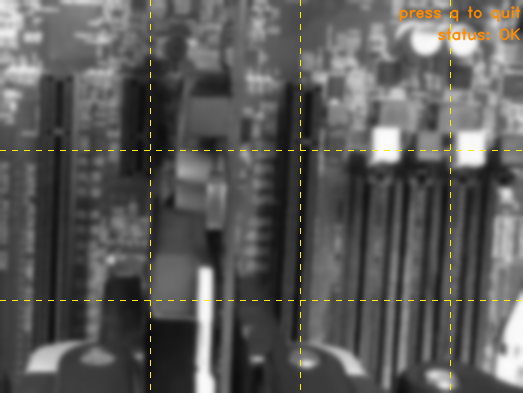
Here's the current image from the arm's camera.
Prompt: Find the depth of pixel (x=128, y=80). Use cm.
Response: roughly 19.3 cm

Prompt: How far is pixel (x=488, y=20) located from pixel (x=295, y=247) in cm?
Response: roughly 7.7 cm

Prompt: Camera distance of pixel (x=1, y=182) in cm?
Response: roughly 19.6 cm

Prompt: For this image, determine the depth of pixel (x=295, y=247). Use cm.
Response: roughly 20.7 cm

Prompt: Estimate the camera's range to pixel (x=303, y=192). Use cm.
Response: roughly 20.4 cm

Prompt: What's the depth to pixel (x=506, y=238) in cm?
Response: roughly 22.3 cm

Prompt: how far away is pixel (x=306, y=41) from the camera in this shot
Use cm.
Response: roughly 20.4 cm

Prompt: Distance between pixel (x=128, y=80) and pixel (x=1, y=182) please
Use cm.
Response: roughly 4.2 cm

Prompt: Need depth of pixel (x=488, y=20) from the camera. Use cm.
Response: roughly 21.1 cm

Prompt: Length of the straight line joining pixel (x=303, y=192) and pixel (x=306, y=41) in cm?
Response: roughly 3.9 cm

